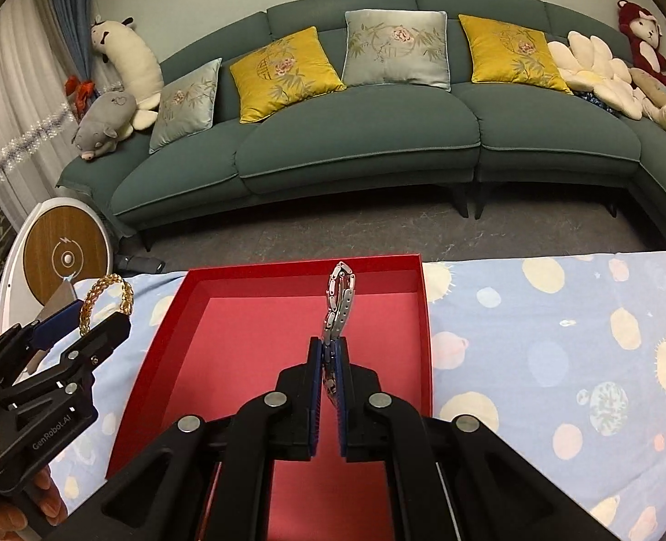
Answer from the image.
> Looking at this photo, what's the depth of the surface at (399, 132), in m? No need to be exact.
0.65
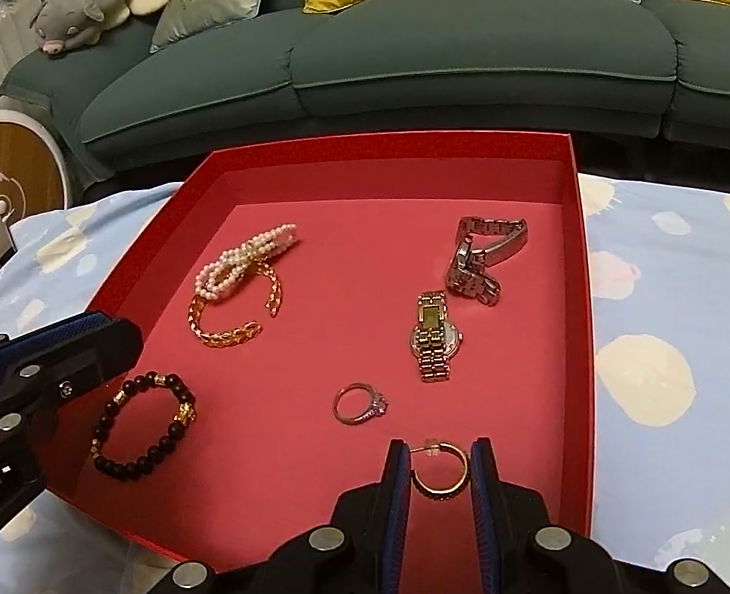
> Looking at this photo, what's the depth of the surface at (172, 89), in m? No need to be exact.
0.89
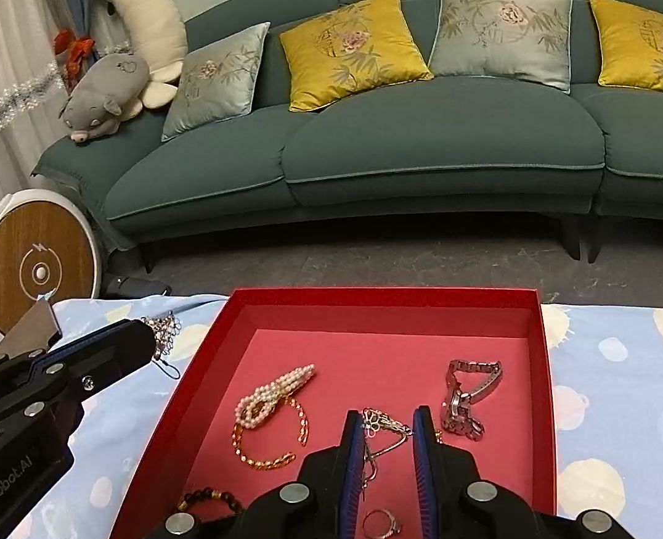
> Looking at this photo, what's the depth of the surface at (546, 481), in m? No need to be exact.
0.14
